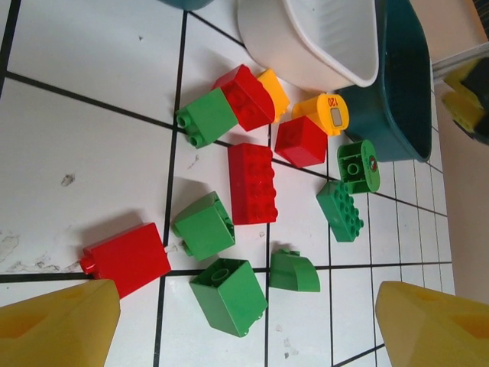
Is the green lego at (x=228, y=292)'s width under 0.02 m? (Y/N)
N
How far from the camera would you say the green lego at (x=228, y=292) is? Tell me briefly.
Estimated at 0.190 m.
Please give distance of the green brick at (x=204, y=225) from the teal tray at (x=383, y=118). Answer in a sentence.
My estimate is 0.257 m.
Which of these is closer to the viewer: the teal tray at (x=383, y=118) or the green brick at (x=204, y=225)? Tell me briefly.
The green brick, by the look of it.
